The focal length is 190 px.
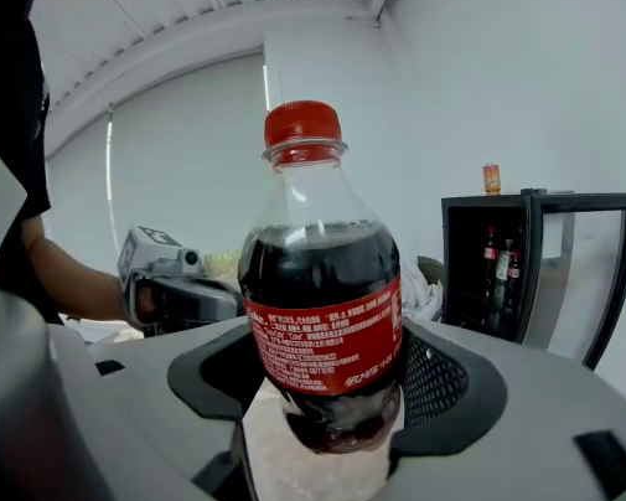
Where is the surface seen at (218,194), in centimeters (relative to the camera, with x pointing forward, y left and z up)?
(131.3, 72.5, 41.5)

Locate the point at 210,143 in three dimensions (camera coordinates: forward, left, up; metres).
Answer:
(1.231, 0.824, 0.815)

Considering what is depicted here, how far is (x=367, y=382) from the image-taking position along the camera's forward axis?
0.080m

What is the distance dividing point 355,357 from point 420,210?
134.2cm

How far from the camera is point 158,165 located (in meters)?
1.250

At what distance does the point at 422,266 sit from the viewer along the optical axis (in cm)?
106.6

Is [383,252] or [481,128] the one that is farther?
[481,128]

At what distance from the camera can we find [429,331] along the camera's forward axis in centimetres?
8.2

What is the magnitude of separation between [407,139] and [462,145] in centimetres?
45.9

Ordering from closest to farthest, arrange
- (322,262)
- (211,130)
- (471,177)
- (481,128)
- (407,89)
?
(322,262) → (481,128) → (471,177) → (407,89) → (211,130)

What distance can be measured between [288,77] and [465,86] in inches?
45.39

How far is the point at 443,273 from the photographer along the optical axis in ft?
3.070

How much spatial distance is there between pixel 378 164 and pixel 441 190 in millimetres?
457

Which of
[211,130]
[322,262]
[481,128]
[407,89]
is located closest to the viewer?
[322,262]

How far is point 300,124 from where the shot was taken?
0.073 metres

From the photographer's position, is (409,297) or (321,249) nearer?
(321,249)

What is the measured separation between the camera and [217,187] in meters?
1.304

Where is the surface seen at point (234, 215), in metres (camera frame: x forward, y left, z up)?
(1.350, 0.593, 0.257)

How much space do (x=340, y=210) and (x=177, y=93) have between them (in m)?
2.095

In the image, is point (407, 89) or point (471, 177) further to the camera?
point (407, 89)

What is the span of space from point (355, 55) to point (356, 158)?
2.894 feet

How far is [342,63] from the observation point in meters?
0.981

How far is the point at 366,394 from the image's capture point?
8.2 cm
